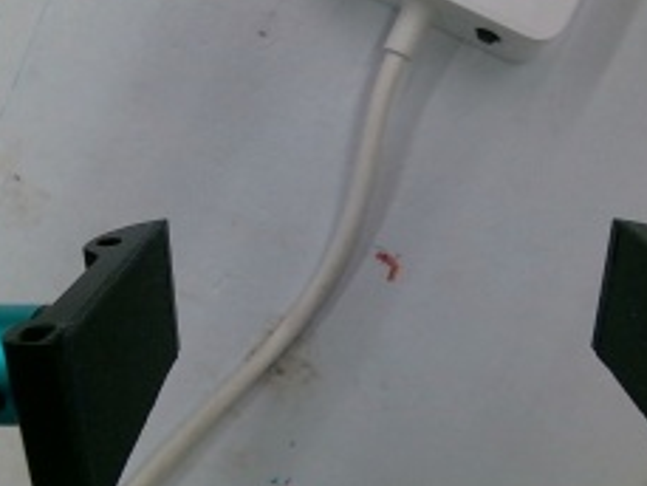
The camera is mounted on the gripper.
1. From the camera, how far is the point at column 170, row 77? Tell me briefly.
The distance from the camera to the point at column 170, row 77 is 0.221m.
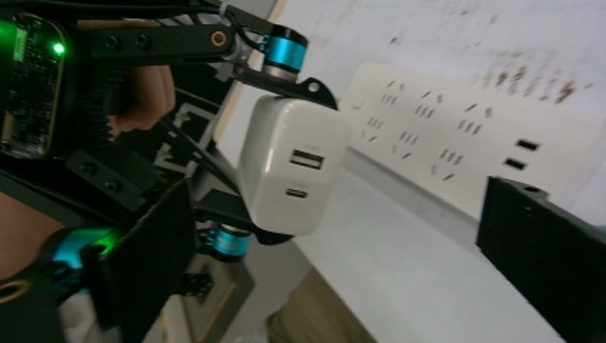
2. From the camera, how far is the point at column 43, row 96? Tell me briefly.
The distance from the camera to the point at column 43, row 96 is 0.084m.
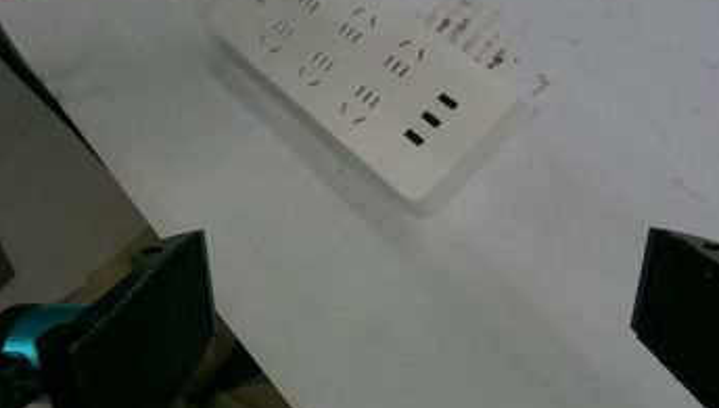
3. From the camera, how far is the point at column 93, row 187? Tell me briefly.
The distance from the camera to the point at column 93, row 187 is 1.332m.
